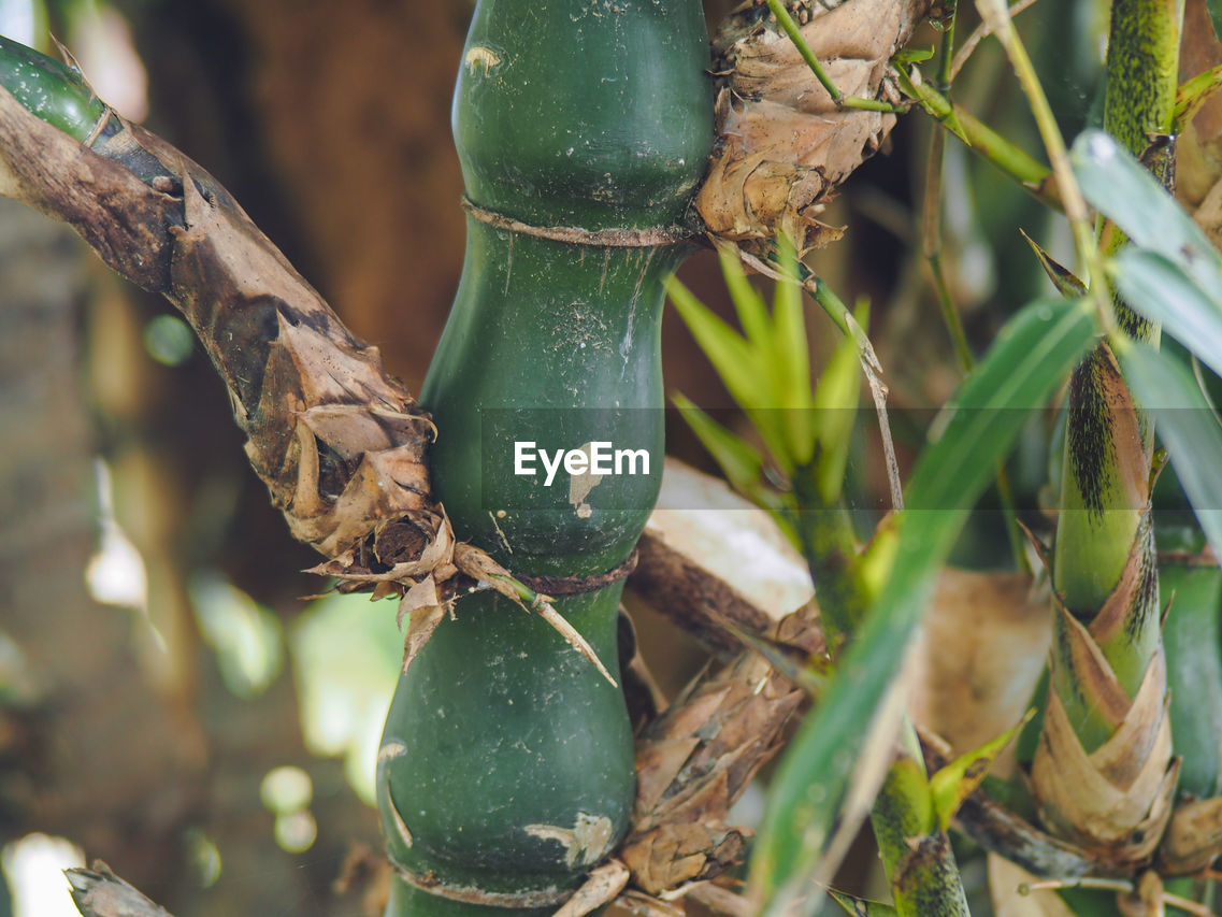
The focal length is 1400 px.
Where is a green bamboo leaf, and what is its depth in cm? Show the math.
Pixel: (907, 593)
Edges: (762, 912), (1051, 300)
Size in pixels = sqrt((1051 - 762)**2 + (912 - 300)**2) = 677 px
Actual size ~ 16.0 cm
Depth = focal length * actual size / size in pixels = 1400 * 16.0 / 677 = 33.1 cm
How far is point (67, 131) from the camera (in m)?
0.47
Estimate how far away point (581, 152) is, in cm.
47.0
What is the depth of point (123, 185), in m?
0.48
